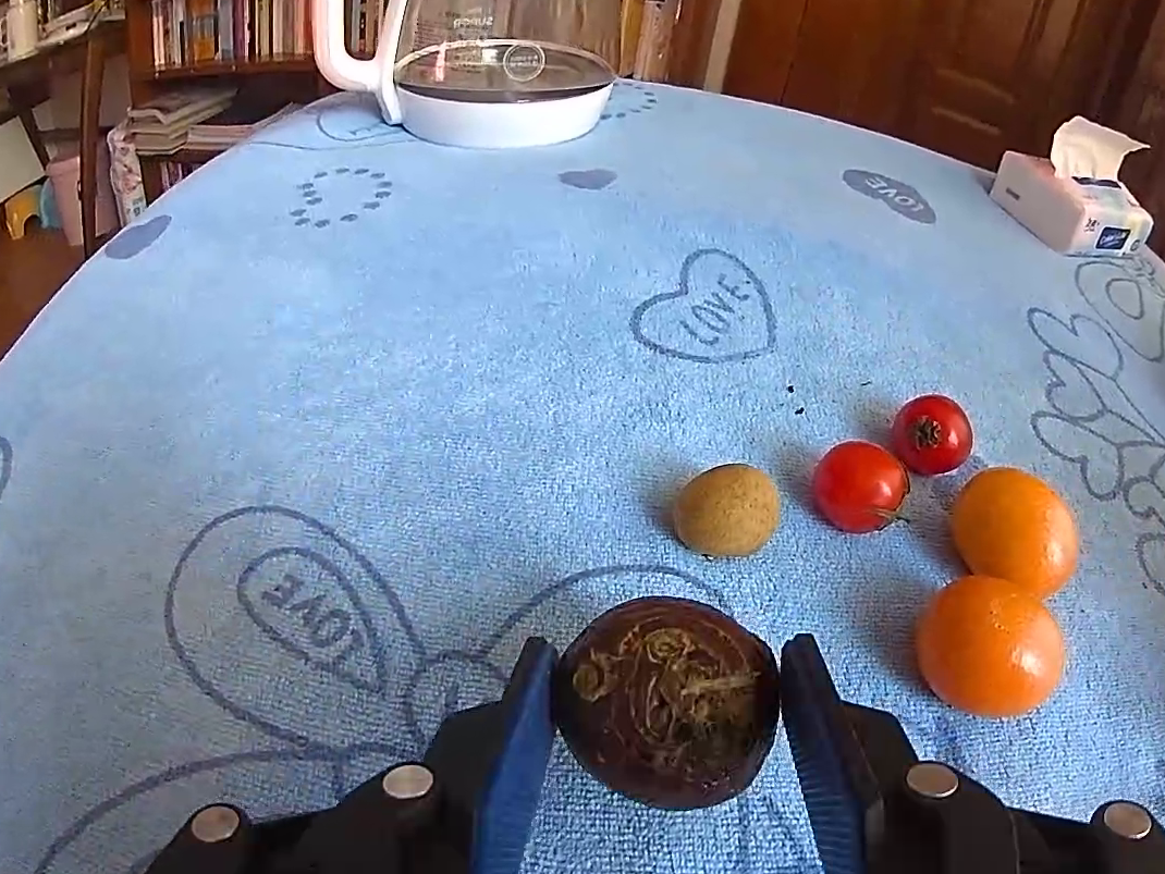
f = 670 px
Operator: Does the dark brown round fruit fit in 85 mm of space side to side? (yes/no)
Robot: yes
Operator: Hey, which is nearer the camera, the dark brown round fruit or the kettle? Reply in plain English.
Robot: The dark brown round fruit is nearer.
